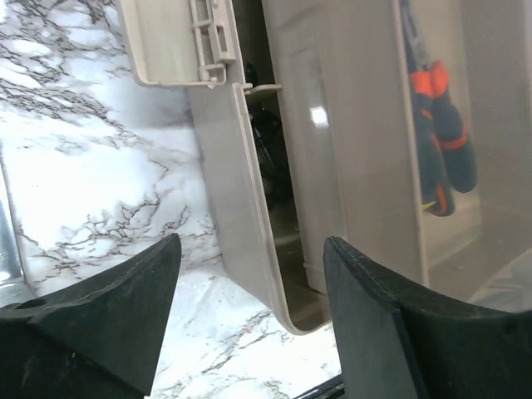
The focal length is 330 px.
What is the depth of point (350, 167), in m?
0.18
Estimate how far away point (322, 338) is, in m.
0.37
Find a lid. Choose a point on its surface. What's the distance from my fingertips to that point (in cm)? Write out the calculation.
Where the fingertips would meet: at (254, 244), depth ≈ 14.9 cm
Lid: at (178, 39), depth ≈ 18.6 cm
Ahead = object depth - fingertip depth = 18.6 - 14.9 = 3.7 cm
Right of the fingertips ≈ -4.5 cm
Down from the fingertips ≈ -11.3 cm
Distance = sqrt(ahead^2 + right^2 + down^2) = sqrt(3.7^2 + (-4.5)^2 + (-11.3)^2) = 12.7 cm
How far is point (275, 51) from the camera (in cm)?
20.8
